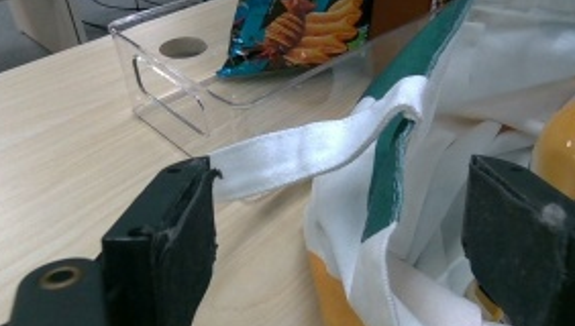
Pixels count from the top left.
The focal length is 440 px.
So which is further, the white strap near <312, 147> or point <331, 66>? point <331, 66>
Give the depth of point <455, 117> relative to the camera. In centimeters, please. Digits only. 32.9
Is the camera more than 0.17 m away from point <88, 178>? Yes.
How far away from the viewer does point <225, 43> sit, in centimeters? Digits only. 47.4
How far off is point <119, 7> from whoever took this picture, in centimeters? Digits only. 209.2
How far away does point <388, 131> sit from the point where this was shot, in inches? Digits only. 6.6
